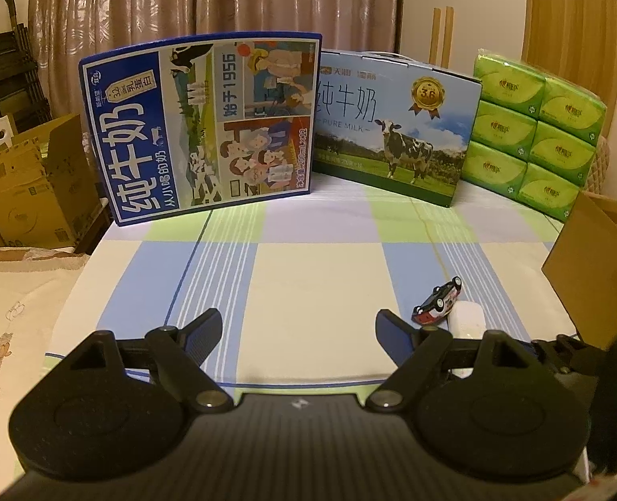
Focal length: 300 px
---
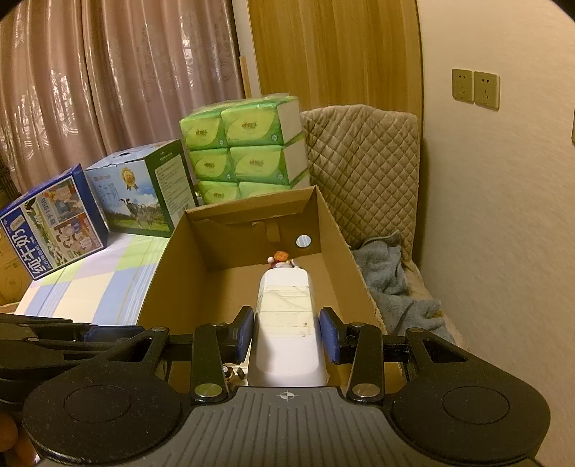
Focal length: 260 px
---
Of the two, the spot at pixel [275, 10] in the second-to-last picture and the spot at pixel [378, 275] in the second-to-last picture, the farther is the spot at pixel [275, 10] in the second-to-last picture.
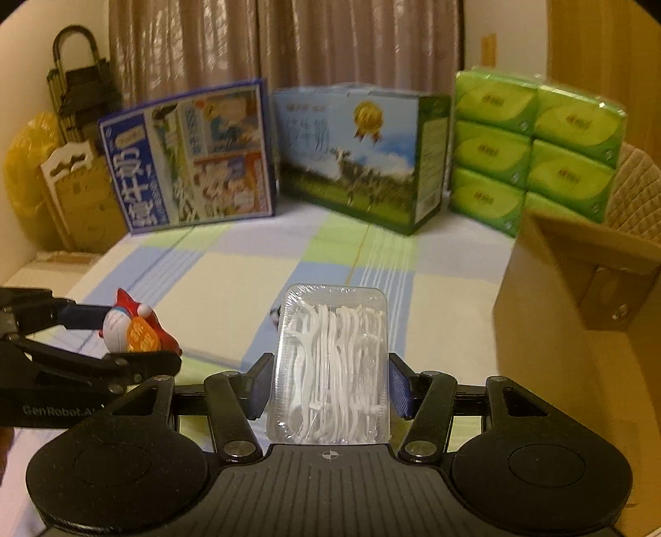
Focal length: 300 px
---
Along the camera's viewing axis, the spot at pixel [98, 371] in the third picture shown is 0.102 m out.
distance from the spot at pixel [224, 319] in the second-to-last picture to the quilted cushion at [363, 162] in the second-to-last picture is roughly 0.557 m
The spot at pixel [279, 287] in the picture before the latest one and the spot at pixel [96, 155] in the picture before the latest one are 1.716 m apart.
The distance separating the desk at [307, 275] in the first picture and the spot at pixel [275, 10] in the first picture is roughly 1.238 m.
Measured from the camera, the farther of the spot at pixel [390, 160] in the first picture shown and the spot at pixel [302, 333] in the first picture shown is the spot at pixel [390, 160] in the first picture shown.
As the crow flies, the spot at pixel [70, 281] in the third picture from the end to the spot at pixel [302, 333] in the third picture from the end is 0.711 m.
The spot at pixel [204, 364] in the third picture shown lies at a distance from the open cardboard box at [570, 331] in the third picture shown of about 0.292 m.
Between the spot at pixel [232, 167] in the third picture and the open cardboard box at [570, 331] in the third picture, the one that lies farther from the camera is the spot at pixel [232, 167] in the third picture.
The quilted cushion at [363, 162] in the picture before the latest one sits 0.698 m from the camera.
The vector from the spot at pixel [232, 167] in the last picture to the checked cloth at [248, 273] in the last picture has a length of 0.177 m.
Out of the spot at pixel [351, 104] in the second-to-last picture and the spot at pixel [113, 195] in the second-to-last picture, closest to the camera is the spot at pixel [113, 195] in the second-to-last picture.
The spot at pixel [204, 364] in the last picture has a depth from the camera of 0.273 m.
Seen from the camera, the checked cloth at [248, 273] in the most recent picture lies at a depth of 0.380 m.
